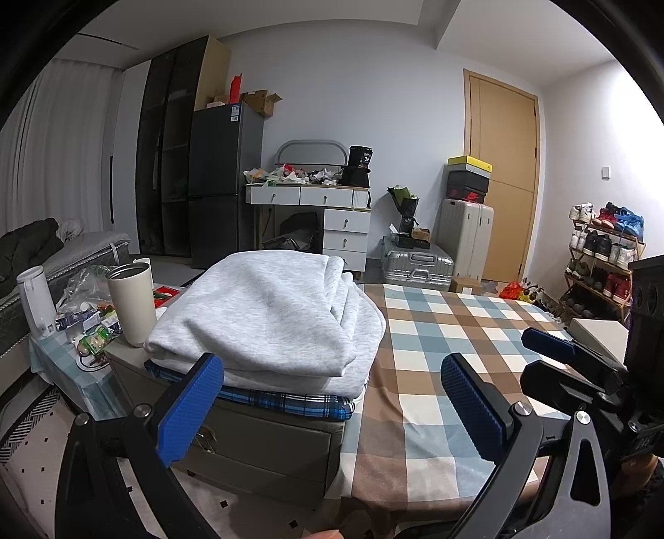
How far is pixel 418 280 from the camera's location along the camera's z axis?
1.49m

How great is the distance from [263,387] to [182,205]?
189.7 centimetres

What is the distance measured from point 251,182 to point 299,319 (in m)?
1.70

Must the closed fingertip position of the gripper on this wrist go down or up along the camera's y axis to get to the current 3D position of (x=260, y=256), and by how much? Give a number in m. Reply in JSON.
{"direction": "up", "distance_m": 0.067}

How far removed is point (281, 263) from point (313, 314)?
99 mm

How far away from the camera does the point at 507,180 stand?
176.4 cm

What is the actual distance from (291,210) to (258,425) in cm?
191.0

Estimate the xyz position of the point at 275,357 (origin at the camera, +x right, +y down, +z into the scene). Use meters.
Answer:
(-0.043, 0.055, 0.184)

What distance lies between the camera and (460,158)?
1593 millimetres

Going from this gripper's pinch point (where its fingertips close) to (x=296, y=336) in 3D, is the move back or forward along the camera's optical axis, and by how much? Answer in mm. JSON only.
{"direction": "forward", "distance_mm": 63}

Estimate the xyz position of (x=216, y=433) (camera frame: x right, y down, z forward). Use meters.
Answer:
(-0.134, 0.171, 0.238)

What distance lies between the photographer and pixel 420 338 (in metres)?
0.41

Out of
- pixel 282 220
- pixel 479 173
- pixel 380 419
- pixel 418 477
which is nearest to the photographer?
pixel 418 477

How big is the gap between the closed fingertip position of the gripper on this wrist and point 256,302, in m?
0.12

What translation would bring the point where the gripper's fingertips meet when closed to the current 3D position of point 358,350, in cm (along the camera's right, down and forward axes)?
(2.3, 2.6, 10.0)

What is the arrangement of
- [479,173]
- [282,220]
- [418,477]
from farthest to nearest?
[282,220] > [479,173] > [418,477]

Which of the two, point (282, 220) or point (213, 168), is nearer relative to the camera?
point (213, 168)

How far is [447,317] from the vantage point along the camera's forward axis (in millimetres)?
484

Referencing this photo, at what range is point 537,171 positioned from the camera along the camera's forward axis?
66.43 inches

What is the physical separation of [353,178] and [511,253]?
1.56 m

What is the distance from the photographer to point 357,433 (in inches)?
9.00

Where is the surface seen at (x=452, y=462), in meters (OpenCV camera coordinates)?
(0.120, 0.181, 0.197)

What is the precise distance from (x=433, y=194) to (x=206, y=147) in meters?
1.76

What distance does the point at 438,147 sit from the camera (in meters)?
1.76

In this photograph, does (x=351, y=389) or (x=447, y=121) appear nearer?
(x=351, y=389)

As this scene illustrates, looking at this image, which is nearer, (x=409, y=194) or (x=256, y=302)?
(x=256, y=302)

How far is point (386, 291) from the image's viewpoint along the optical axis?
584 mm
